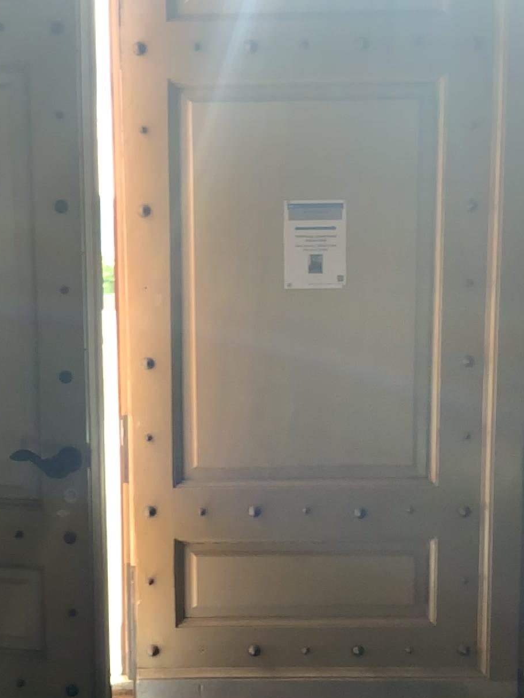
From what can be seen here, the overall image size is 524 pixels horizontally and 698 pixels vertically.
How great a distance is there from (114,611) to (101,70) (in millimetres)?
1904

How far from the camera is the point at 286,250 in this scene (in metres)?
3.13

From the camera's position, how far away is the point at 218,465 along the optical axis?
3.21m

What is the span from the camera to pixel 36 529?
290cm

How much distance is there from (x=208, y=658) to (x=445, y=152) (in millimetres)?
1939

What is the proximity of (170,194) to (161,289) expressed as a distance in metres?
0.32

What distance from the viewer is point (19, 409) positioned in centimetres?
289

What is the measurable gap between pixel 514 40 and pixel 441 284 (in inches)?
32.4

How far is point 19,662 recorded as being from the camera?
9.78ft

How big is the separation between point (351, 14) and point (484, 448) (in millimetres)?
1522

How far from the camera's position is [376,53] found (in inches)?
121

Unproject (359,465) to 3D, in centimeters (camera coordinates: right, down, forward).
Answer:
(34, 41, 321)

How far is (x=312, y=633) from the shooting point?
10.7 ft

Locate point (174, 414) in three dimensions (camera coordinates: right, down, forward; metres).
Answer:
(-0.30, 0.23, 3.19)

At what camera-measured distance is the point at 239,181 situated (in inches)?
122

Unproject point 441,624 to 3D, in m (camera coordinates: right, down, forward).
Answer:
(0.63, 0.97, 3.26)

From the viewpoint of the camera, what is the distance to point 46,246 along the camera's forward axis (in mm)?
2809
